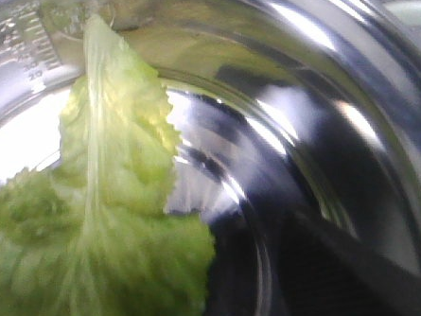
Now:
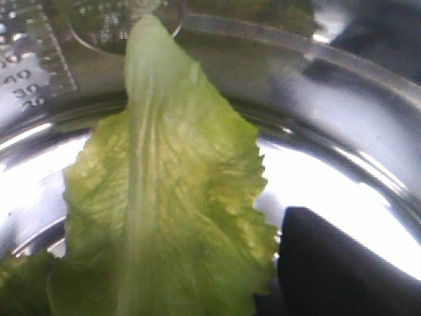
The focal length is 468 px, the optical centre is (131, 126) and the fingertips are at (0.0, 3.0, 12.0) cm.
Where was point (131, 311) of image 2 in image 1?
[94, 177]
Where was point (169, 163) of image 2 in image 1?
[110, 93]
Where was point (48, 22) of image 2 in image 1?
[40, 21]
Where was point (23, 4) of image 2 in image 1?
[26, 12]
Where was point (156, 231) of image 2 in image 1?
[105, 132]
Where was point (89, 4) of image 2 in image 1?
[60, 10]
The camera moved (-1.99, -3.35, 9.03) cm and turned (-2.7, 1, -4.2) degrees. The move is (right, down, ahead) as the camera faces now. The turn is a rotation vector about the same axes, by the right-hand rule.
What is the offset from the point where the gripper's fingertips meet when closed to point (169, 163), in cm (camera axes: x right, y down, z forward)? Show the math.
Match in image 1: (110, 93)
Lens distortion: small
Without the rotation = (110, 93) rotated by (2.7, -1, 4.2) degrees = (105, 69)
Shift in y = 69 - 163 = -94 px
Pixels from centre = 69 - 126 = -57 px
Depth = (focal length · move down - pixels from centre · move ahead) / shift = (468 · (-3.35) - (-57) · 9.03) / (-94) = (-1567.8 - (-514.71)) / (-94) = -1053.09 / (-94) = 11.2 cm
Right of the camera = (x - centre x) · depth / focal length = (169 - 131) · 11.2 / 468 = 0.9 cm
Down from the camera = (y - centre y) · depth / focal length = (163 - 126) · 11.2 / 468 = 0.9 cm
From the fingertips = (right, down, depth) - fingertips = (0.9, 0.9, 11.2) - (0.0, 3.0, 12.0) = (0.9, -2.1, -0.8) cm
Would the fingertips close on that exact spot? no
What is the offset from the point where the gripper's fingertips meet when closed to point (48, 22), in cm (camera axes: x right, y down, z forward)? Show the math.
Match in image 1: (40, 21)
Lens distortion: small
Without the rotation = (40, 21) rotated by (2.7, -1, 4.2) degrees = (39, -10)
Shift in y = -10 - 22 = -32 px
Pixels from centre = -10 - 126 = -136 px
Depth = (focal length · move down - pixels from centre · move ahead) / shift = (468 · (-3.35) - (-136) · 9.03) / (-32) = (-1567.8 - (-1228.08)) / (-32) = -339.72 / (-32) = 10.6 cm
Right of the camera = (x - centre x) · depth / focal length = (48 - 131) · 10.6 / 468 = -1.9 cm
Down from the camera = (y - centre y) · depth / focal length = (22 - 126) · 10.6 / 468 = -2.4 cm
From the fingertips = (right, down, depth) - fingertips = (-1.9, -2.4, 10.6) - (0.0, 3.0, 12.0) = (-1.9, -5.4, -1.4) cm
Would the fingertips close on that exact spot? no
